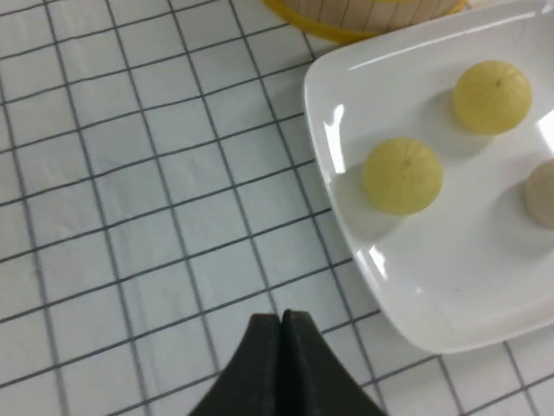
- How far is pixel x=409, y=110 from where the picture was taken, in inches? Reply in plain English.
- Roughly 16.4 inches.
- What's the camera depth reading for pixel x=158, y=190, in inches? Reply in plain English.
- Looks like 15.1 inches.
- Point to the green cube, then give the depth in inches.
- I don't see the green cube anywhere in the frame.
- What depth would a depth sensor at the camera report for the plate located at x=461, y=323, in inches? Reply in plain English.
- I'd estimate 14.3 inches.
